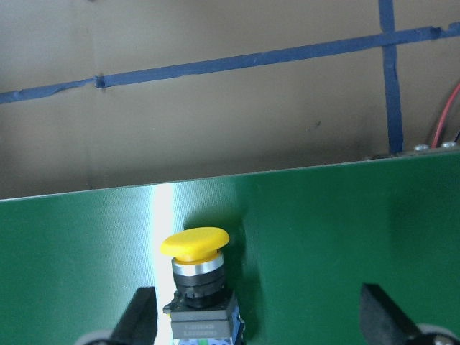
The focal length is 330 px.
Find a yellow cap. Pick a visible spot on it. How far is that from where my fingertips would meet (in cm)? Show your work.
Where the fingertips would meet: at (256, 295), depth: about 16.0 cm
Yellow cap: at (195, 246), depth: about 18.1 cm
Forward = object depth - fingertip depth = 18.1 - 16.0 = 2.1 cm
Right of the fingertips: about -3.2 cm
Down from the fingertips: about -1.9 cm
Total distance = sqrt(forward^2 + right^2 + down^2) = sqrt(2.1^2 + (-3.2)^2 + (-1.9)^2) = 4.3 cm
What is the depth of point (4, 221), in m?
0.23
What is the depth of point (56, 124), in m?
0.30
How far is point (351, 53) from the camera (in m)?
0.25
